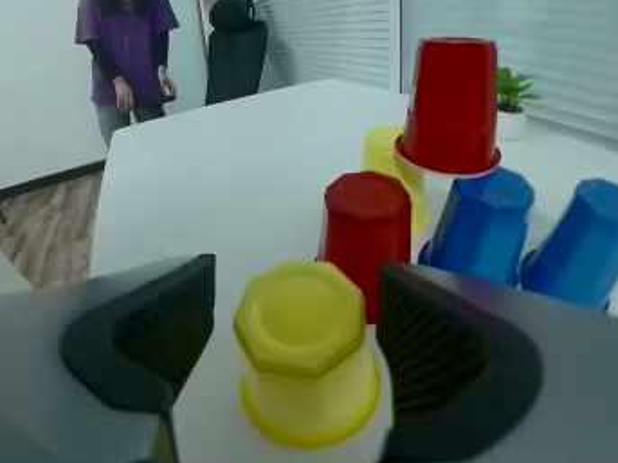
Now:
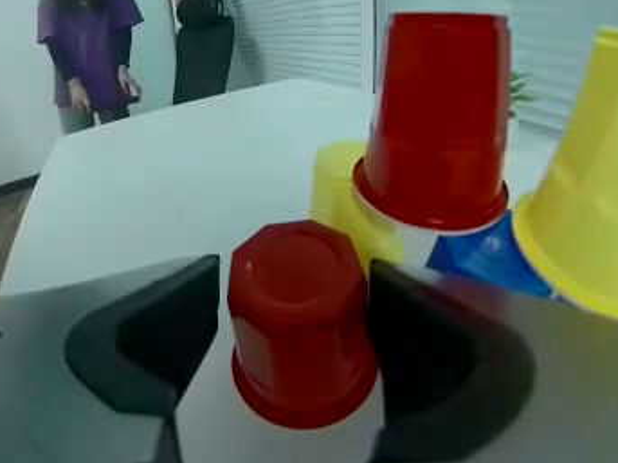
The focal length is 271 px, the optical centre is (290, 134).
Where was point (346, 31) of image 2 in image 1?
[374, 32]
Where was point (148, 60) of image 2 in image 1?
[181, 62]
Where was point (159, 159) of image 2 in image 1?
[211, 150]
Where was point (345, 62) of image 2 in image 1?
[371, 64]
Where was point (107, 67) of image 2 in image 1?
[147, 67]
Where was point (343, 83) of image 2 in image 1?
[370, 83]
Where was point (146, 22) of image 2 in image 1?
[181, 27]
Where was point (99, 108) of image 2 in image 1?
[138, 107]
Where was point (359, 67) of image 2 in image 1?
[385, 69]
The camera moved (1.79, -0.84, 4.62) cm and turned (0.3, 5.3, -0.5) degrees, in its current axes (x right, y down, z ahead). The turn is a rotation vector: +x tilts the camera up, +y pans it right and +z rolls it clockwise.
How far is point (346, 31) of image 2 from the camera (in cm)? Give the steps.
Same point in image 1: (374, 32)
Lens distortion: small
With the camera's turn undone = (374, 32) rotated by (-0.3, -5.3, 0.5) degrees = (348, 37)
Parallax in y = 37 - 31 = 6 px, too small to triangulate
Depth ≈ 57.7 cm
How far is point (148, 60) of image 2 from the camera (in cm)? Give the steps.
Same point in image 1: (181, 62)
Lens distortion: too large to triangulate
Depth ≈ 195.2 cm
